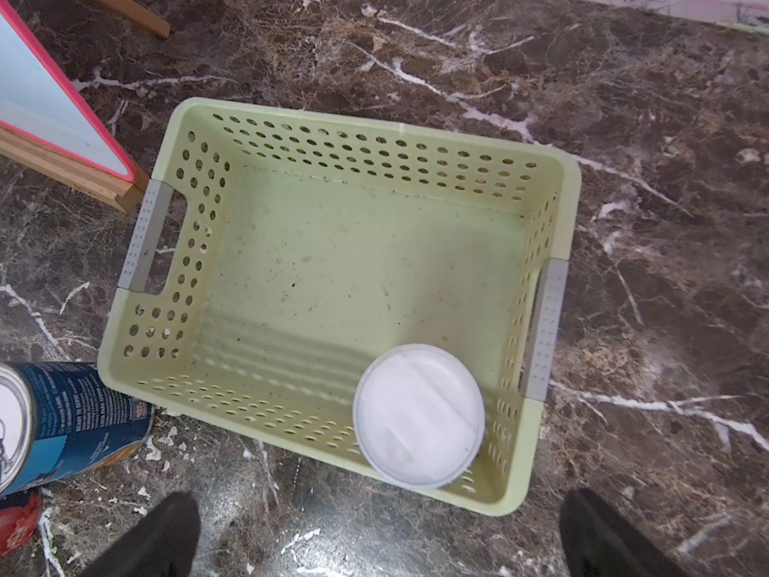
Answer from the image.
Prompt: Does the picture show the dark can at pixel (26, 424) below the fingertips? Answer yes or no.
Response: no

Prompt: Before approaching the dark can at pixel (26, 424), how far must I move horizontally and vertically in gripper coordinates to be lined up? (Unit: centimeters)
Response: left 22.8 centimeters and down 9.3 centimeters

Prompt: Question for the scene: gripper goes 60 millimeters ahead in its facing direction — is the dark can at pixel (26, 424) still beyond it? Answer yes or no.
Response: yes

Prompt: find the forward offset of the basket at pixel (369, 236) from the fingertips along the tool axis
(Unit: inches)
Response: roughly 10.3 inches

